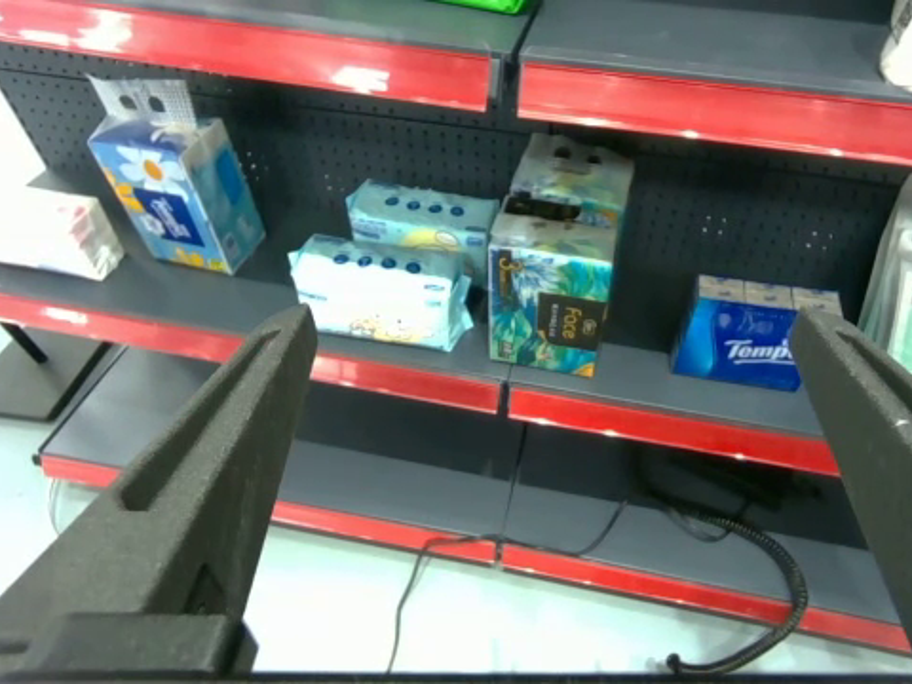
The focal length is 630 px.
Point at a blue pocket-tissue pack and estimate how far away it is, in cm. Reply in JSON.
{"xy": [166, 158], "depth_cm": 72.2}
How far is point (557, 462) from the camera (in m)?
1.058
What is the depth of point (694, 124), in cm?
46.1
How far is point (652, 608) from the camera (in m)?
1.001
